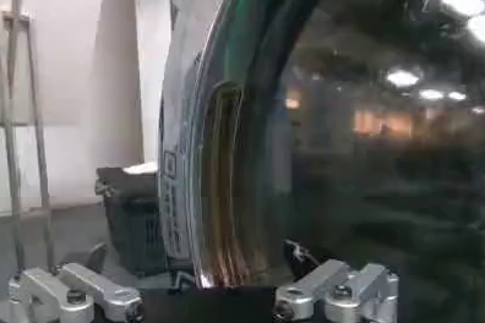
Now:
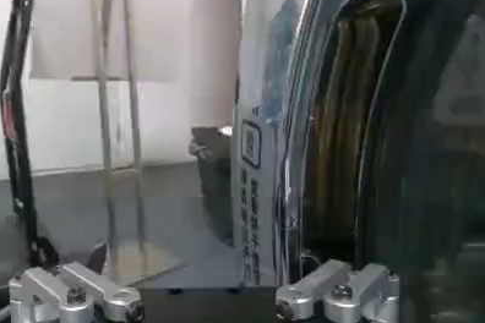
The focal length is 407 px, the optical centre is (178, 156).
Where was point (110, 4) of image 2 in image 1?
[15, 54]
